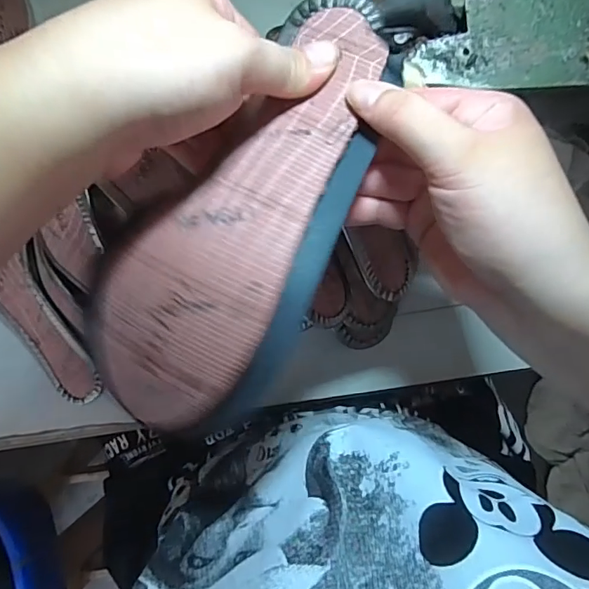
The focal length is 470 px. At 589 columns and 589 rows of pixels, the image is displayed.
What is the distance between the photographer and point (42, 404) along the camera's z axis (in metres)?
0.453

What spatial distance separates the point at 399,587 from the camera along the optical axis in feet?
0.686

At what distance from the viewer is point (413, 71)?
22.1 cm

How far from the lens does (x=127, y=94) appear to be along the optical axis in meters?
0.152

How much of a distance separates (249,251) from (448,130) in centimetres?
9.4

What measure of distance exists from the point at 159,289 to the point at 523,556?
0.624 feet

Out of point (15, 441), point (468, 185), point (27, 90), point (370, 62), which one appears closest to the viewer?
point (27, 90)

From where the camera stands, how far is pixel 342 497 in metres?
0.256

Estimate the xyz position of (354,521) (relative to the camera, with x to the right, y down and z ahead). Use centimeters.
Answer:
(3.2, 12.1, 24.8)

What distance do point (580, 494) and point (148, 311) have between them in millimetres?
1256

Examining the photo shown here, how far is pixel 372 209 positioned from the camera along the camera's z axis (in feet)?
0.767

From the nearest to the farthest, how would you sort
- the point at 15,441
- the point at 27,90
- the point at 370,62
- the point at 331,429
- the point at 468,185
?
the point at 27,90 → the point at 468,185 → the point at 370,62 → the point at 331,429 → the point at 15,441

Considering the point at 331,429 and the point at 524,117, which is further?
the point at 331,429

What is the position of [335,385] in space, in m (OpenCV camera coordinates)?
(0.036, 0.081, 0.420)

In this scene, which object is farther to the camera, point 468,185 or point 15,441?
point 15,441

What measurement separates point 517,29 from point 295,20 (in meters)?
0.102

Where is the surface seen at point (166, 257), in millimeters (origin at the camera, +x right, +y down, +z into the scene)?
(-55, -16, 204)

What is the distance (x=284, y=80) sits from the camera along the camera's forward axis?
201mm

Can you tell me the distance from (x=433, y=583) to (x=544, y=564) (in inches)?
1.80

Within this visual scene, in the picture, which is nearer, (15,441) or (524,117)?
(524,117)

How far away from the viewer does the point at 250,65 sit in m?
0.179

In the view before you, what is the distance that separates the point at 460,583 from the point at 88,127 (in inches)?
8.69

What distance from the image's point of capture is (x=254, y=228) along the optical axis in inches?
7.91
